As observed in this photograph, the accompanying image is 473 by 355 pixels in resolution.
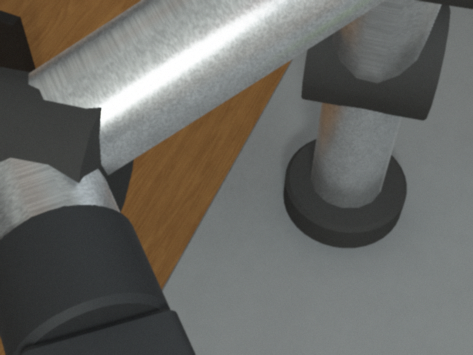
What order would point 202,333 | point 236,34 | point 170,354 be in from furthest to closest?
point 202,333 → point 236,34 → point 170,354

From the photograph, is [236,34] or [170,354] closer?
[170,354]

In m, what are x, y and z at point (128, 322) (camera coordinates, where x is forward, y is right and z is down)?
(0.311, -0.046, 0.062)

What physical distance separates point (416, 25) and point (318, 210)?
0.873ft

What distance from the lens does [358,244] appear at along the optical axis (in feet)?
2.246

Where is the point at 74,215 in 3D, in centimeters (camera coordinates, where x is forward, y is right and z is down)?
(32.7, -7.3, 1.7)

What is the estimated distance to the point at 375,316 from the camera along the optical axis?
65.1 centimetres

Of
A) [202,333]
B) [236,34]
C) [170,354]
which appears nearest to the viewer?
[170,354]

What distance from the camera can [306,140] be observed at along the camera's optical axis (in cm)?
77.3

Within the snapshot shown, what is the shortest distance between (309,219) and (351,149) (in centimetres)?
9.4

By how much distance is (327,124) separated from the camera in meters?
0.610

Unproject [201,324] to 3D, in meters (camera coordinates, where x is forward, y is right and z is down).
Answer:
(0.645, -0.031, 0.130)

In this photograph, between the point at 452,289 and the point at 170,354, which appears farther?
the point at 452,289

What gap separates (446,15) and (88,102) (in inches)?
11.58

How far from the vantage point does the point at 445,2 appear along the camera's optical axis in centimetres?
38.1

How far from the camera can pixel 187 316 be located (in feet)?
2.132

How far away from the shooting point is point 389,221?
0.676 m

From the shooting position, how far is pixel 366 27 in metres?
0.450

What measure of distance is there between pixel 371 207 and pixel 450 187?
10.9cm

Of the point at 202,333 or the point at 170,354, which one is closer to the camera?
the point at 170,354

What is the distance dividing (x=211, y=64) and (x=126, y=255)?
0.103m

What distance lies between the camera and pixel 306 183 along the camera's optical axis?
0.695 m

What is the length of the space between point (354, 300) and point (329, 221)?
0.245 feet
